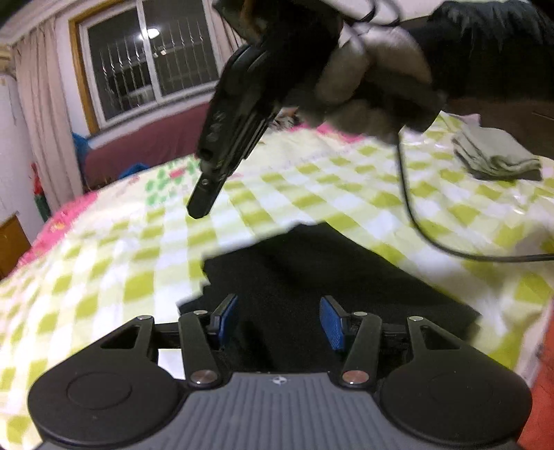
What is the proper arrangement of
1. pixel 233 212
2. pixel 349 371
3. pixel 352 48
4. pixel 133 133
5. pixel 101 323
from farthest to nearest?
1. pixel 133 133
2. pixel 233 212
3. pixel 101 323
4. pixel 352 48
5. pixel 349 371

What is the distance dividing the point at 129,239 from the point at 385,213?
1.748ft

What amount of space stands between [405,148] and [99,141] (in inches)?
96.30

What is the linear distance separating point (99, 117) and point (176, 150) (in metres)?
0.987

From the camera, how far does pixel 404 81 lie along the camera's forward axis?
135 mm

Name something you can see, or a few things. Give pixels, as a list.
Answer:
- barred window [149, 59]
- pale curtain [38, 104]
- thin black cable [412, 215]
- black fabric pants [312, 273]
- black sleeve [485, 45]

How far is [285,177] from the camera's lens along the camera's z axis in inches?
27.58

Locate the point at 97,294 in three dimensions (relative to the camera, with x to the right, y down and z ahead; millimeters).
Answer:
(-314, 93, 359)

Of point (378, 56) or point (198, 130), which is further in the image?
point (198, 130)

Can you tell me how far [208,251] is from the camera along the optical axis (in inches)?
16.63

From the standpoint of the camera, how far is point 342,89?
0.454ft

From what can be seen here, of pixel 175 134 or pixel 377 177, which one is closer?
pixel 377 177

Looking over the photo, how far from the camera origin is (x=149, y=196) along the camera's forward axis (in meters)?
0.794

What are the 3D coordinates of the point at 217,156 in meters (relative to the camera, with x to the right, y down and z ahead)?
(-0.035, -0.047, 0.137)

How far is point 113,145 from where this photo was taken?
1.849 m

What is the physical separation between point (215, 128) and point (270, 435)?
136mm

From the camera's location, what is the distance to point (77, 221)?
79.0 centimetres

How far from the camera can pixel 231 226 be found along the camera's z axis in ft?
1.602
